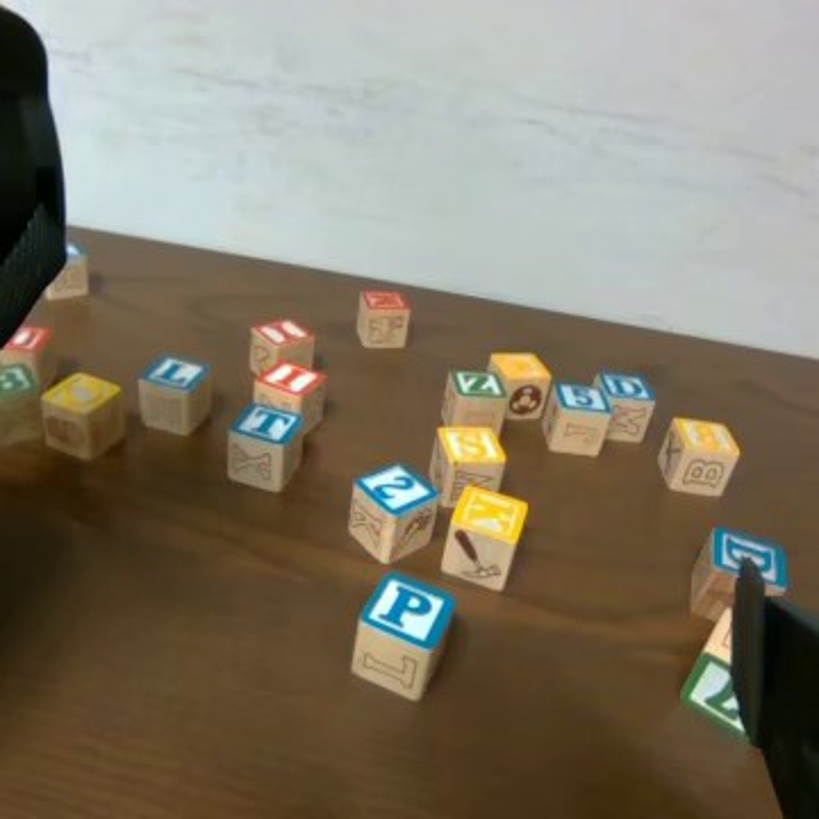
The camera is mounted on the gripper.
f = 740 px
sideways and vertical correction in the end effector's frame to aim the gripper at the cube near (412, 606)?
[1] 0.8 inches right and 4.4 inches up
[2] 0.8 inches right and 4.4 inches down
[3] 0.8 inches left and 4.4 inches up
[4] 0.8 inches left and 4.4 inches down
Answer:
[2] 0.8 inches right and 4.4 inches down
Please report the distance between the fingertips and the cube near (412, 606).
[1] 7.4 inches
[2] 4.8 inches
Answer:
[1] 7.4 inches
